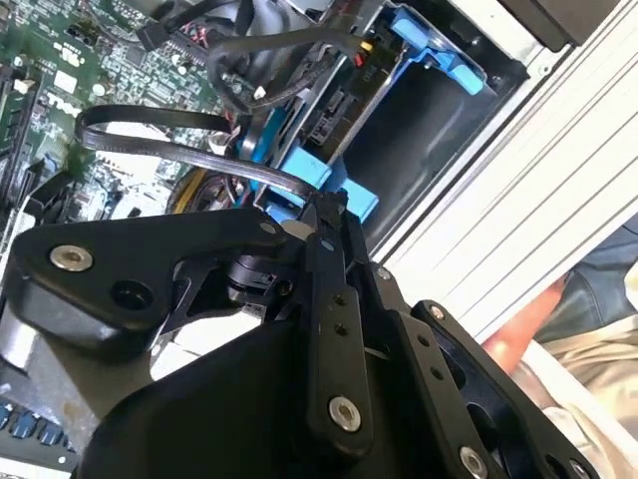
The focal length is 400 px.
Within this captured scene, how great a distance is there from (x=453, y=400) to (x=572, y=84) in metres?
0.35

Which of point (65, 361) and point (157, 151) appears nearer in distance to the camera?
point (65, 361)

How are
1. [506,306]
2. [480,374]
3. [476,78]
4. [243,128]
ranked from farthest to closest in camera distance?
[506,306] → [243,128] → [476,78] → [480,374]

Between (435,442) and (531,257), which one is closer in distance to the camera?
(435,442)

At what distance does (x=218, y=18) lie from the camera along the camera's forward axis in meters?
0.27

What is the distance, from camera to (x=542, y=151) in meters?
0.36

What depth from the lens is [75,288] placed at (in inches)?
2.52

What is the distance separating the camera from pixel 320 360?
0.236 feet

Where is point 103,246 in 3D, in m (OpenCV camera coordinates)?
(-0.041, 0.002, 0.074)

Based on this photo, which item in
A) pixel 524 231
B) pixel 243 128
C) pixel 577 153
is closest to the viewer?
pixel 243 128

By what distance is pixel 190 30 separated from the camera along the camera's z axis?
27.4 cm

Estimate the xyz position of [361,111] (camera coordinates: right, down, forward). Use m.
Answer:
(0.021, -0.060, 0.186)

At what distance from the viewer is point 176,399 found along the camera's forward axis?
0.06 meters

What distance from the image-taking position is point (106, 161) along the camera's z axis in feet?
1.05

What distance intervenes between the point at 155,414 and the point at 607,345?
79.8cm

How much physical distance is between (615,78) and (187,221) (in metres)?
0.39

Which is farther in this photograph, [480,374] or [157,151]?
[157,151]

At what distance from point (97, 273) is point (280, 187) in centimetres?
9.4

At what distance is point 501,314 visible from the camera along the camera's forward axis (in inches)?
18.49

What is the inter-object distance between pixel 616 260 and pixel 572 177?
0.44 metres

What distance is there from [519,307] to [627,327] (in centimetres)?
34.8

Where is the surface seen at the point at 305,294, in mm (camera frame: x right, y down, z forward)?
(-3, 13, 93)

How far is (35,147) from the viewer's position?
31.3 cm
